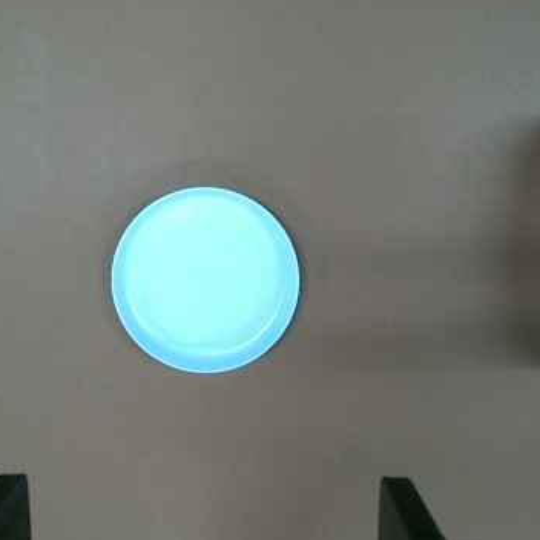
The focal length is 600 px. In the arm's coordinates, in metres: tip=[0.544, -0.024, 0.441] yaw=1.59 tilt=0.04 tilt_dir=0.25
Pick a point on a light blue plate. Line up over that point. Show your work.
Light blue plate: at (207, 278)
Spot straight below the gripper: (227, 293)
Gap right in the picture ≈ -0.020 m
Gap up in the picture ≈ 0.016 m
Picture right, in the arm's axes = (cos(yaw), sin(yaw)) = (cos(1.59), sin(1.59)) = (-0.019, 1.000)
Picture up, in the arm's axes = (-sin(yaw), cos(yaw)) = (-1.000, -0.019)
Move = gap right × picture right + gap up × picture up = -0.020 × (-0.019, 1.000) + 0.016 × (-1.000, -0.019) = (-0.016, -0.020) m
Target = tip + move = (0.544, -0.024) + (-0.016, -0.020) = (0.528, -0.044) m
Distance to move = √((-0.016)² + (-0.020)²) = 0.026 m
Lined up to begin with (within 0.02 m)? 0.026 ≥ 0.02, so no
